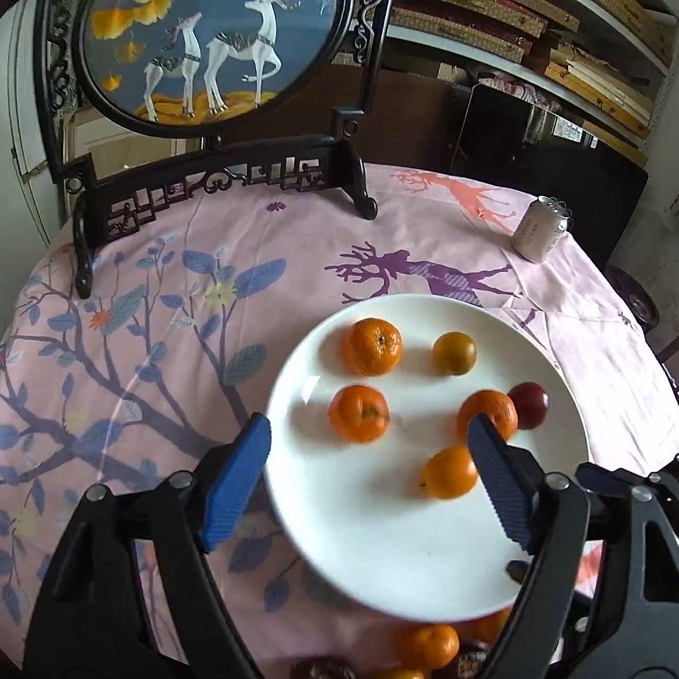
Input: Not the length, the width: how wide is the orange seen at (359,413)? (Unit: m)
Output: About 0.040 meters.
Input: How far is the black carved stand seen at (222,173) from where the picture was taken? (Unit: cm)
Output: About 33.1 centimeters.
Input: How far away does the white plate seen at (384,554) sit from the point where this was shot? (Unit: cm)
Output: About 16.8 centimeters.
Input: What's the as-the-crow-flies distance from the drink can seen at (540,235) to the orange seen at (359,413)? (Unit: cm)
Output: About 36.8 centimeters.
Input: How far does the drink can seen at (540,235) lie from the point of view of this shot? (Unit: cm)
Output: About 39.3 centimeters.
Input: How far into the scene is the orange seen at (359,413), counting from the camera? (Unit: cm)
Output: About 19.8 centimeters.
